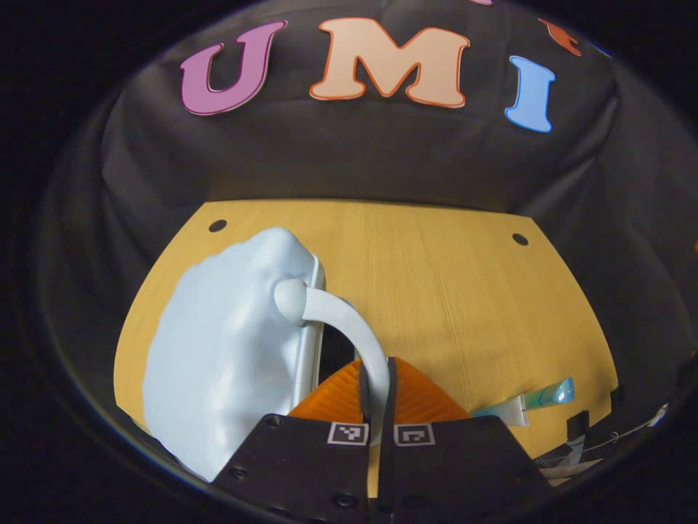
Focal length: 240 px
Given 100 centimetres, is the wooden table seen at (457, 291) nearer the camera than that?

Yes.

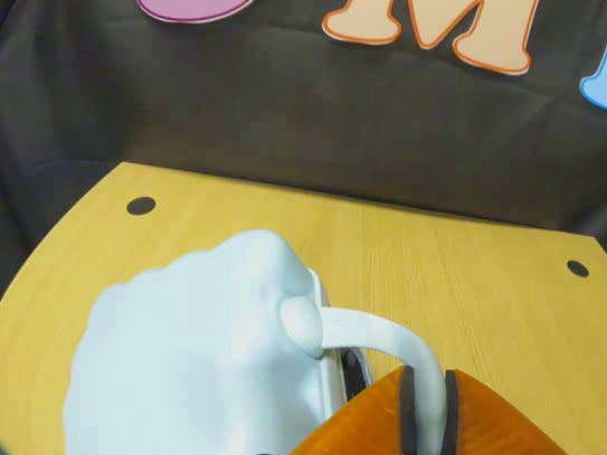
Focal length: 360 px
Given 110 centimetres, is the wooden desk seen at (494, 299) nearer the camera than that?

Yes.

